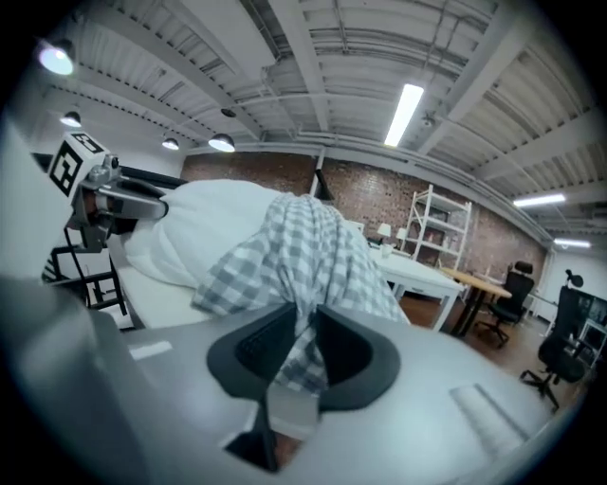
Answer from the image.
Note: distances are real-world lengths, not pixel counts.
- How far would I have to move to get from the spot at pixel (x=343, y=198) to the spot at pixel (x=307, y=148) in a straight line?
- 1.475 metres
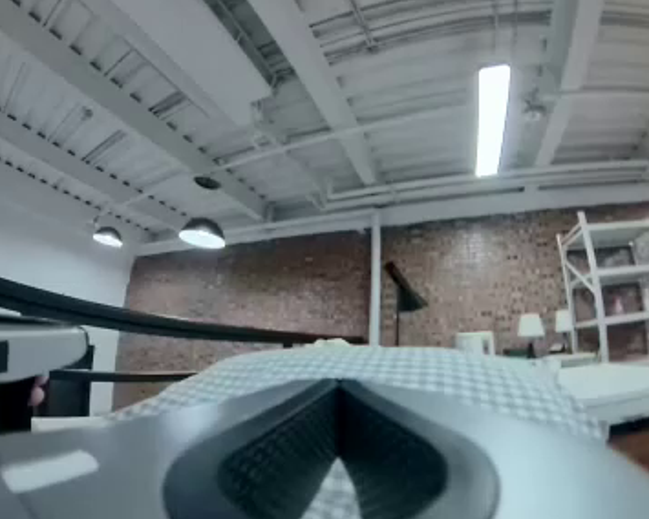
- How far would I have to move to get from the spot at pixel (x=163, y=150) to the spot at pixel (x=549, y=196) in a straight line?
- 4.425 metres
